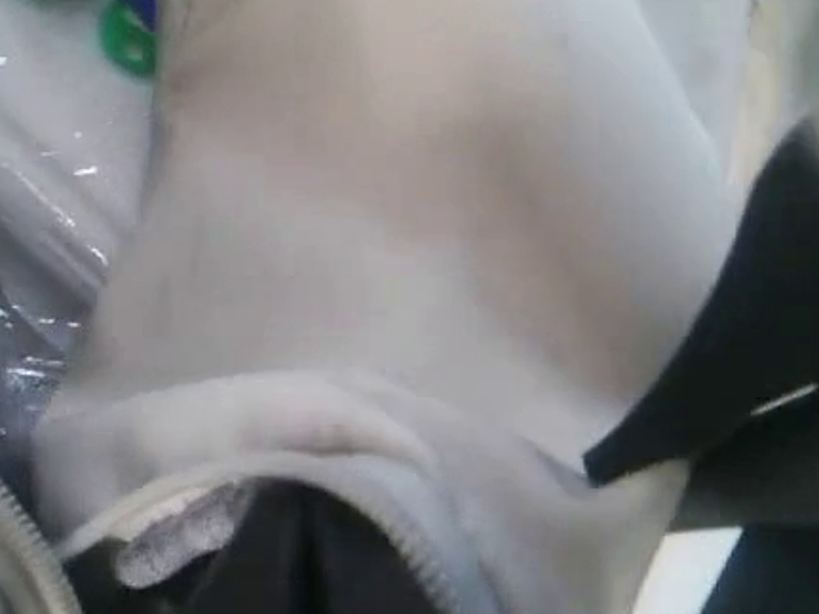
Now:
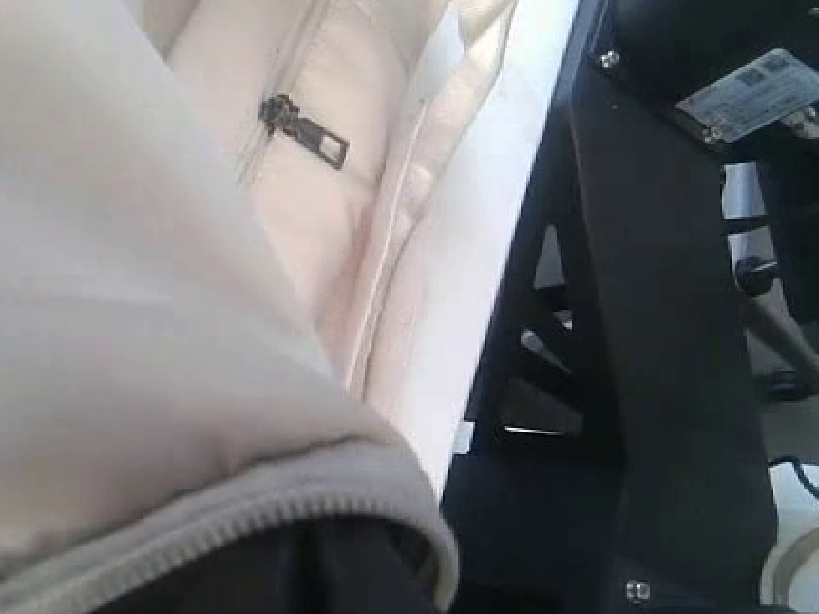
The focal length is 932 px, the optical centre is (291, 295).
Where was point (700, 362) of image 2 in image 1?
out of view
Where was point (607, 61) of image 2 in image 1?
out of view
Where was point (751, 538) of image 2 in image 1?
out of view
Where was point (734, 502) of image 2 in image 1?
out of view
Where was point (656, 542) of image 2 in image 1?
out of view
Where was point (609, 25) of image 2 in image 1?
out of view
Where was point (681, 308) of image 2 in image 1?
out of view
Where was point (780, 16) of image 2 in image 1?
out of view
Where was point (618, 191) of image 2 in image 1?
out of view
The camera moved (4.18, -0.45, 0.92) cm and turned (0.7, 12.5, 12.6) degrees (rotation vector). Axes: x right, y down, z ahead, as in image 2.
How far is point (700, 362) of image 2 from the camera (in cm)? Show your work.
Match in image 1: out of view, so can't triangulate
Depth by eye ≈ 53.5 cm
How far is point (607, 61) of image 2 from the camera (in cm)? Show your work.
Match in image 1: out of view, so can't triangulate
Depth by eye ≈ 46.9 cm
